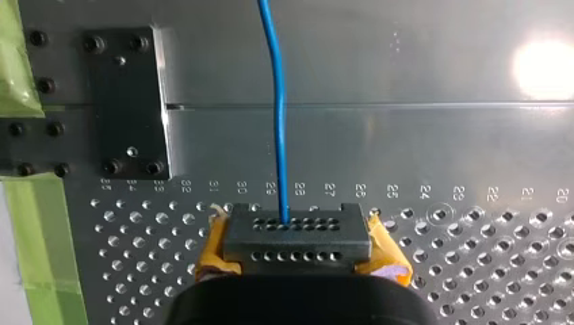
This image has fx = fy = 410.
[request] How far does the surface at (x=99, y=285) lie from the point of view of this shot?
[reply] 0.319m.
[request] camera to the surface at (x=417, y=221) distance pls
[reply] 0.266m.
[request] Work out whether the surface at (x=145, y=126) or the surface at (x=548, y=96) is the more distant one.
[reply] The surface at (x=145, y=126).
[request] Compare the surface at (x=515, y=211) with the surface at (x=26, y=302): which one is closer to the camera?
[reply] The surface at (x=515, y=211).
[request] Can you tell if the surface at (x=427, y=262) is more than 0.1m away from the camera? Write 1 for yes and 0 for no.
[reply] 1
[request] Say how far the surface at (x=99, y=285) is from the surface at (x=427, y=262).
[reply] 0.246m.
